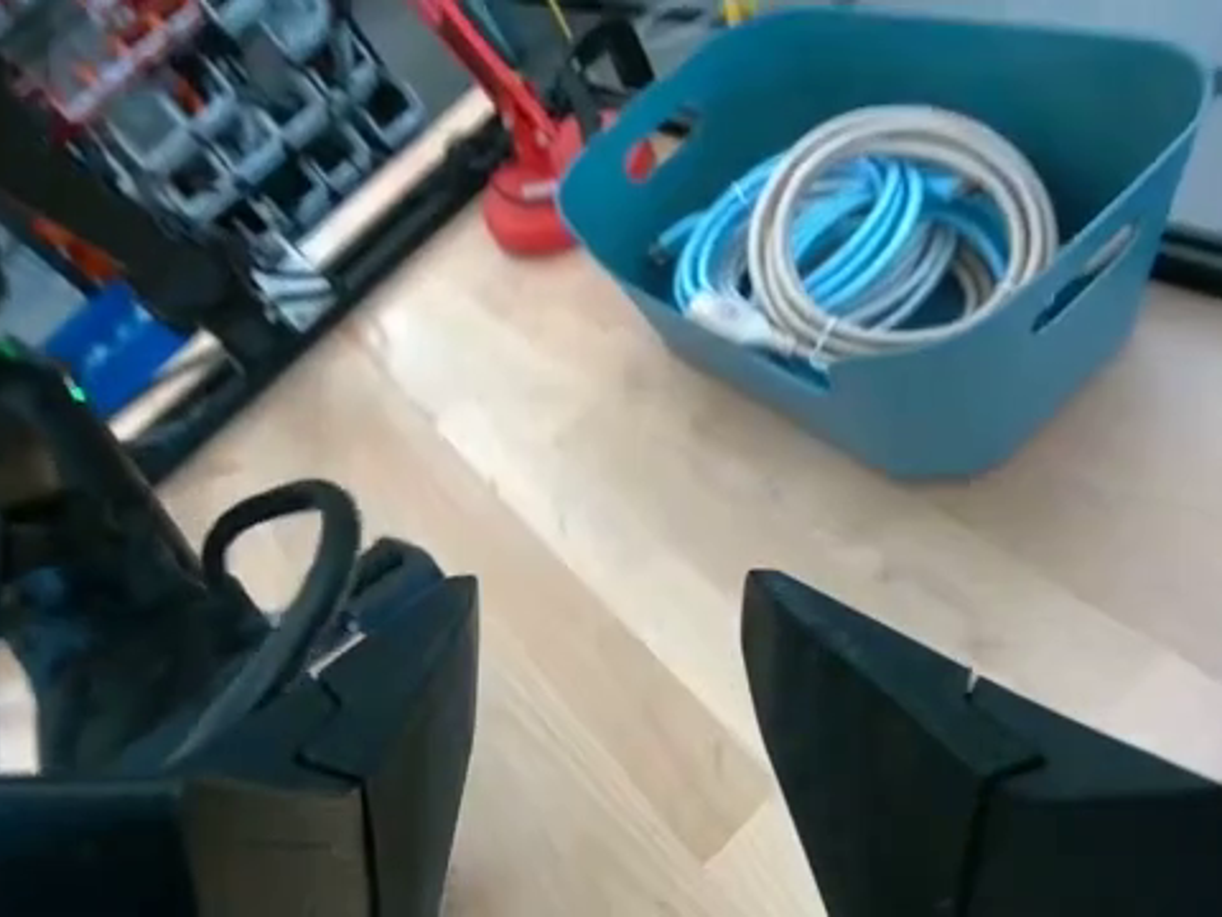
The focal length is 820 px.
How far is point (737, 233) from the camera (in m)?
0.475
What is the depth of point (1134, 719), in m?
0.301
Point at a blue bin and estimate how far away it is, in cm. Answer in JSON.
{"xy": [1093, 98], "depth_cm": 34.7}
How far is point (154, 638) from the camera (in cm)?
24.1
